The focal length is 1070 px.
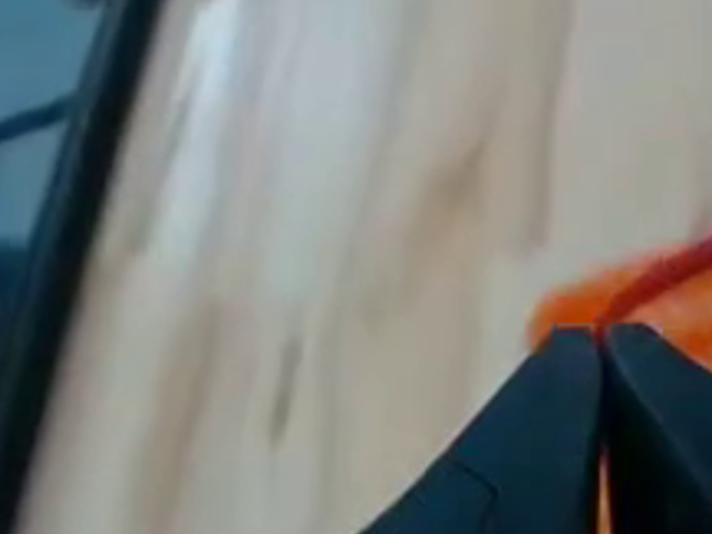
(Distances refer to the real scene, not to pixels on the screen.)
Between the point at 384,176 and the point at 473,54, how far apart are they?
0.172 feet

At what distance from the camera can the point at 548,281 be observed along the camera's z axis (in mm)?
306

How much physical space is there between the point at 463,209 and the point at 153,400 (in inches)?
5.98

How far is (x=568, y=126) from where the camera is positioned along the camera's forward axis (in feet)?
1.051

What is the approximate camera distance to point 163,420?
0.413 meters

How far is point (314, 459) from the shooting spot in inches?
13.76

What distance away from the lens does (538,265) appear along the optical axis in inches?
12.21

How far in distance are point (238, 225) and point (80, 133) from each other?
4.95 inches

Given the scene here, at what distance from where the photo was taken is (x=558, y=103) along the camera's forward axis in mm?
326

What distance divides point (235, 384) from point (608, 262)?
0.504 ft

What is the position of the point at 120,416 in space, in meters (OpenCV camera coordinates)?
(-0.088, 0.057, 0.433)

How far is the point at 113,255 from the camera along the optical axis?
478 mm

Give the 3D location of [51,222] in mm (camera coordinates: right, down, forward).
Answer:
(-132, -21, 495)

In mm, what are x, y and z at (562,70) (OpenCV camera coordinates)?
(66, -62, 329)

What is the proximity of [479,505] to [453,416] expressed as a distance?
0.248 m

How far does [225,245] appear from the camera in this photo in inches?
16.70

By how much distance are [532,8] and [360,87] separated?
0.078 m

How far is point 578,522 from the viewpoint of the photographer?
0.066 meters
